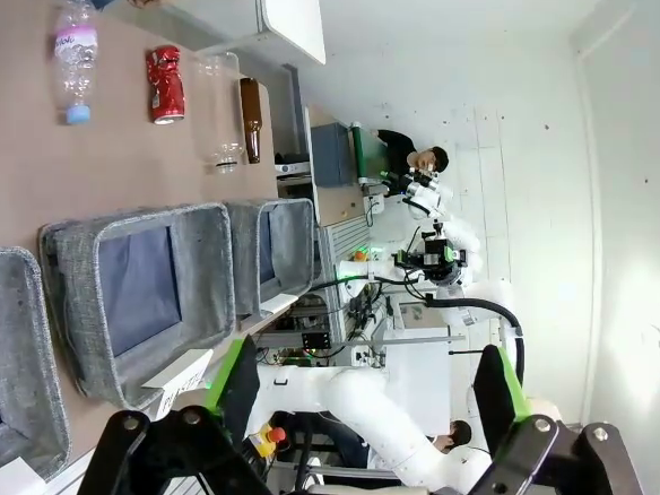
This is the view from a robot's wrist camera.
**Which object lies further away from the lens, point (340,133) or the CAN basket seen at (280,253)?
Options: point (340,133) | the CAN basket seen at (280,253)**
point (340,133)

**In terms of distance to the camera, which is greater: point (71,29) or the red can seen at (164,69)?
Options: point (71,29) | the red can seen at (164,69)**
the red can seen at (164,69)

**Of point (79,23) and point (358,345), which one is farther from the camera?
Options: point (358,345) | point (79,23)**
point (358,345)

**Camera distance of point (651,78)?
Options: 39.9 in | 105.7 in | 64.9 in**
64.9 in

**Need the closer of point (83,48) and point (622,163) to the camera.
Options: point (83,48) | point (622,163)**
point (83,48)

**So how far is the CAN basket seen at (280,253) from the red can seen at (164,69)?
Options: 41.1 in | 79.2 in | 21.3 in | 152.7 in**
21.3 in

